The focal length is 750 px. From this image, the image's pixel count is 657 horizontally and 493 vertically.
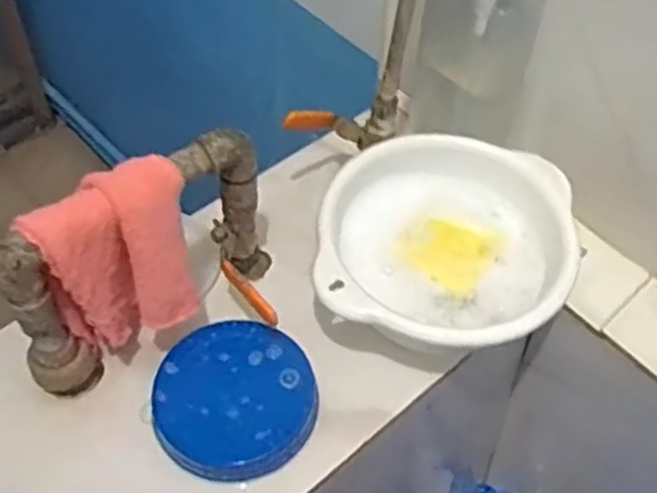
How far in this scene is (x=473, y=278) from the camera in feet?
2.000

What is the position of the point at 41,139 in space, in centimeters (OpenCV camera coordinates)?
(-69.2, -25.7, 183.4)

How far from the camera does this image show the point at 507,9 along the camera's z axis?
585 mm

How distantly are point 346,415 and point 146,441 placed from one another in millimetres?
148

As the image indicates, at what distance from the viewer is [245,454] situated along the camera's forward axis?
0.541 metres

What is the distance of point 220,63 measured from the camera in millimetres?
1457

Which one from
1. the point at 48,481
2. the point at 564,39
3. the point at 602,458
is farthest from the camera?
the point at 602,458

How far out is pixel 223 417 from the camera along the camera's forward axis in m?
0.550

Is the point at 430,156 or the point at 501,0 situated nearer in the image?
the point at 501,0

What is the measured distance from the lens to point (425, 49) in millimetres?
687

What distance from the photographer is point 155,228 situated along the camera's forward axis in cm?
50.4

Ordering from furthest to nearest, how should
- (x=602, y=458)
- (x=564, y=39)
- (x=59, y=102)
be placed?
(x=59, y=102) > (x=602, y=458) > (x=564, y=39)

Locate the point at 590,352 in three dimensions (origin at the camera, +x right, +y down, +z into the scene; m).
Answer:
(0.316, 0.128, 0.896)

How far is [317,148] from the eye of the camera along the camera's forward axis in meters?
0.746

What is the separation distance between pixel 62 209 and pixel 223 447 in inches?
7.94

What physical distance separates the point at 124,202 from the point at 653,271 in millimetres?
456

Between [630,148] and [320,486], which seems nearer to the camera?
[320,486]

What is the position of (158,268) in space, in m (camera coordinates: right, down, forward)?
(-0.116, 0.015, 0.518)

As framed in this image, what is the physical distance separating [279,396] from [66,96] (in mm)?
1433

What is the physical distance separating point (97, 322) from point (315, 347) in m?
0.219

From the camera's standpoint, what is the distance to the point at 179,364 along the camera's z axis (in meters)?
0.572

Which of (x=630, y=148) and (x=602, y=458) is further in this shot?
(x=602, y=458)

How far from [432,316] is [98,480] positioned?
272 millimetres
